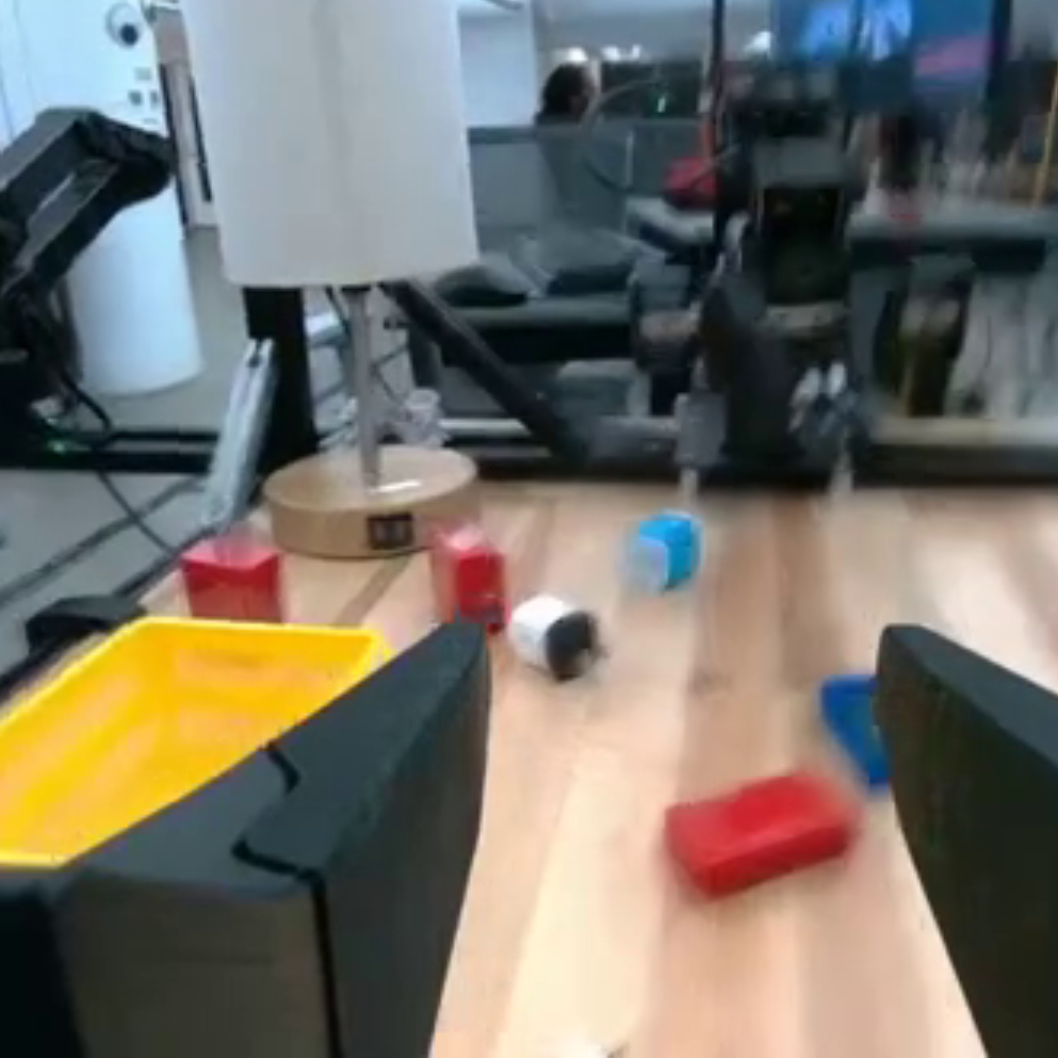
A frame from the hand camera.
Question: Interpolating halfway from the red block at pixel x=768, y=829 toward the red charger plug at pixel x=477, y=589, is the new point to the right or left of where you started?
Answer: left

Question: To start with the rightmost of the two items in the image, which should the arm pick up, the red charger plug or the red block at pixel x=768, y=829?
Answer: the red block

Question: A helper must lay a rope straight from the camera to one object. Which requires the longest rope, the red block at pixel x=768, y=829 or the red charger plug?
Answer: the red charger plug

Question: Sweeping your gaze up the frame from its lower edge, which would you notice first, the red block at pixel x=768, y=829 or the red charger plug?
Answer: the red block

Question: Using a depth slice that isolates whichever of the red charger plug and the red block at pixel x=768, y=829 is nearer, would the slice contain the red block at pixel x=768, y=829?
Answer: yes

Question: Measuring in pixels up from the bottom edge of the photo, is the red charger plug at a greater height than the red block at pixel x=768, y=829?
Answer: yes

